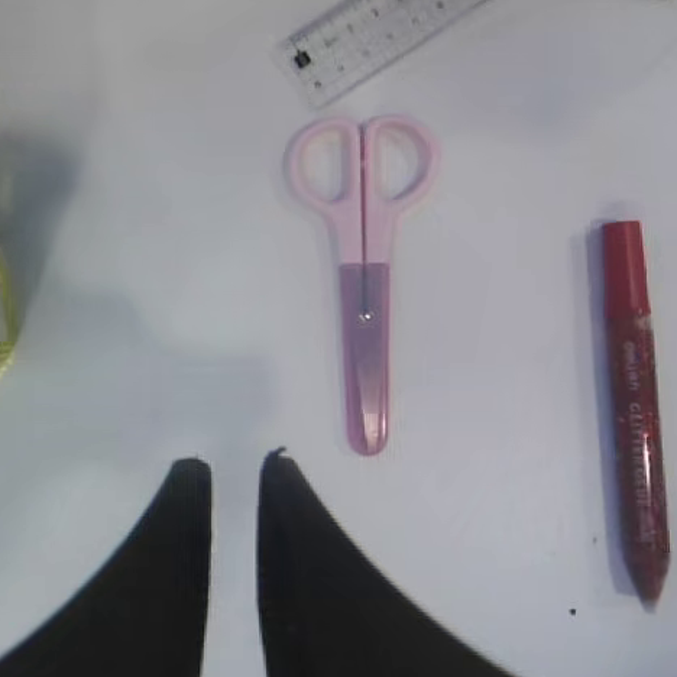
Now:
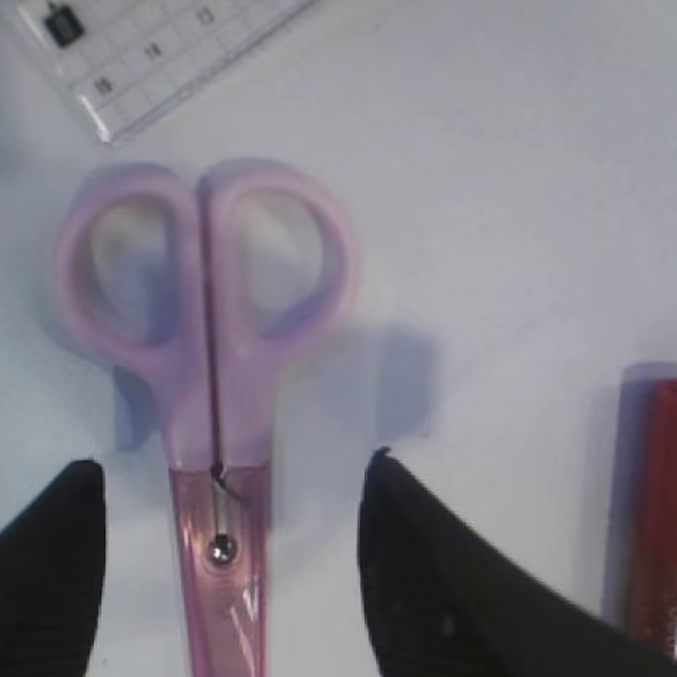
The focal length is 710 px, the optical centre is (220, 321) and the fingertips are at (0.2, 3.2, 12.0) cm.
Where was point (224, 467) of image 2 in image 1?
[367, 262]
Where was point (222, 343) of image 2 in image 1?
[369, 200]
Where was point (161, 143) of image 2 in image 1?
[342, 109]
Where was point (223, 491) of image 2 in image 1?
[366, 277]
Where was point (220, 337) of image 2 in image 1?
[368, 196]
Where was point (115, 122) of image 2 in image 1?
[321, 100]
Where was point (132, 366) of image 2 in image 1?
[323, 211]
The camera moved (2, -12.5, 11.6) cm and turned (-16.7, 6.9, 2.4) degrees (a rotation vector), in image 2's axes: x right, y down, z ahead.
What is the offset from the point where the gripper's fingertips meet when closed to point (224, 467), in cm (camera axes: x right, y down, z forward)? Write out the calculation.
Match in image 1: (367, 262)
Lens distortion: small
Corrected for the turn = (367, 262) rotated by (16.7, -6.9, -2.4) degrees = (279, 40)
Shift in y = 40 - 467 = -427 px
Pixels from centre = 40 - 321 = -281 px
Depth = (focal length * move down - pixels from centre * move ahead) / shift = (710 * (-12.5) - (-281) * 11.6) / (-427) = (-8875 - (-3259.6)) / (-427) = -5615.4 / (-427) = 13.2 cm
Right of the camera = (x - centre x) * depth / focal length = (224 - 220) * 13.2 / 710 = 0.1 cm
Down from the camera = (y - centre y) * depth / focal length = (467 - 321) * 13.2 / 710 = 2.7 cm
From the fingertips = (right, down, depth) - fingertips = (0.1, 2.7, 13.2) - (0.2, 3.2, 12.0) = (-0.1, -0.5, 1.2) cm
Between the fingers? maybe
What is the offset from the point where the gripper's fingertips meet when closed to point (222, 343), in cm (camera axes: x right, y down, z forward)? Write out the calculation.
Match in image 1: (369, 200)
Lens distortion: small
Corrected for the turn = (369, 200) rotated by (16.7, -6.9, -2.4) degrees = (281, -32)
Shift in y = -32 - 343 = -375 px
Pixels from centre = -32 - 321 = -353 px
Depth = (focal length * move down - pixels from centre * move ahead) / shift = (710 * (-12.5) - (-353) * 11.6) / (-375) = (-8875 - (-4094.8)) / (-375) = -4780.2 / (-375) = 12.7 cm
Right of the camera = (x - centre x) * depth / focal length = (222 - 220) * 12.7 / 710 = 0.0 cm
Down from the camera = (y - centre y) * depth / focal length = (343 - 321) * 12.7 / 710 = 0.4 cm
From the fingertips = (right, down, depth) - fingertips = (0.0, 0.4, 12.7) - (0.2, 3.2, 12.0) = (-0.2, -2.8, 0.7) cm
Between the fingers? no
